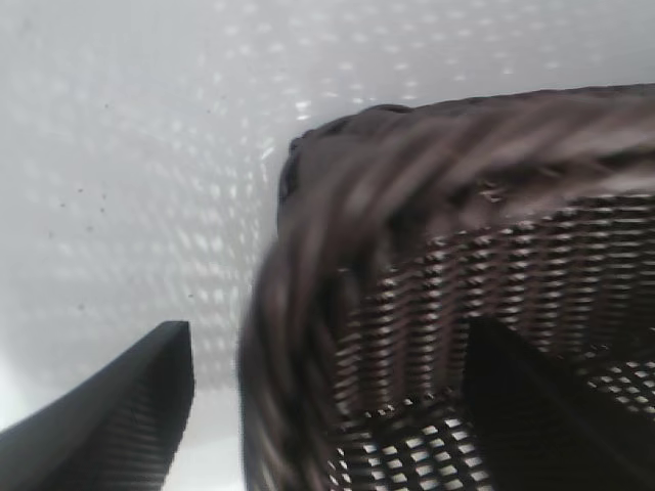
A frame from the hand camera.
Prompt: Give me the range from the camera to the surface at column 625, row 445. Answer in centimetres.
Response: Depth: 7.0 cm.

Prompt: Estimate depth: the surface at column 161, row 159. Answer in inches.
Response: 6.2 in, roughly.

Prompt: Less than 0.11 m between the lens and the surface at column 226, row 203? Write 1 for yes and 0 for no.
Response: 0

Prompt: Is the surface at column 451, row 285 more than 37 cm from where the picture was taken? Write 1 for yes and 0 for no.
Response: 0

